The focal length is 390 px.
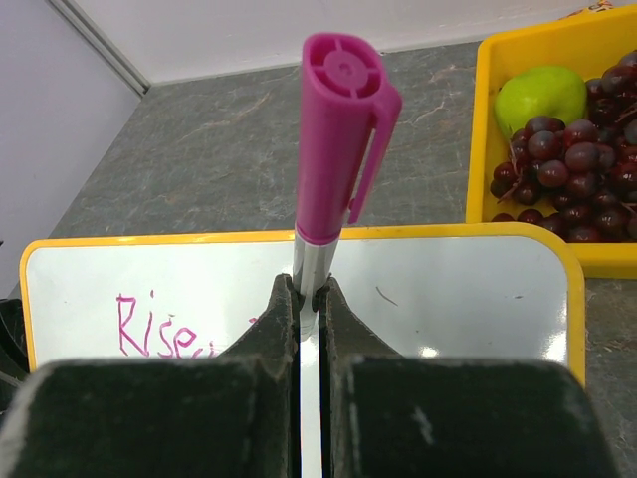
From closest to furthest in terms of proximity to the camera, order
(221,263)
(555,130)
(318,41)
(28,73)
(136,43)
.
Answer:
(318,41) → (221,263) → (555,130) → (28,73) → (136,43)

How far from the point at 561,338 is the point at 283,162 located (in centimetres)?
40.7

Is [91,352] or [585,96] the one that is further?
[585,96]

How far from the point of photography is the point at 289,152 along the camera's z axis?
51.5 centimetres

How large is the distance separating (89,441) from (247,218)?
461 mm

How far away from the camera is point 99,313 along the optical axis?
10.18 inches

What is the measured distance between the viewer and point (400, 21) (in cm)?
52.5

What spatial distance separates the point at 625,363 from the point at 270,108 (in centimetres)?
51.3

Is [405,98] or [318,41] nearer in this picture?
[318,41]

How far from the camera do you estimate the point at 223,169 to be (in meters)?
0.555

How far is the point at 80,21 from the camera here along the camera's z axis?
71.8 cm

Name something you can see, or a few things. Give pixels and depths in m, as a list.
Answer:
- green apple [538, 95]: 0.321 m
- marker [333, 179]: 0.067 m

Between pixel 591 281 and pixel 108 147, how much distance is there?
2.781ft

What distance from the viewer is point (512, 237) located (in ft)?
0.534

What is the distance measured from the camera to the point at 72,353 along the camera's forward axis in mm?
271

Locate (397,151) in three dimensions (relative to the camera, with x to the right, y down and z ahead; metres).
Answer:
(0.091, -0.099, 0.440)

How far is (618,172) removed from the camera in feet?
0.889

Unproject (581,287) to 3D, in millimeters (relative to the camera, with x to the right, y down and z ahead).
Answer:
(105, 19, 153)
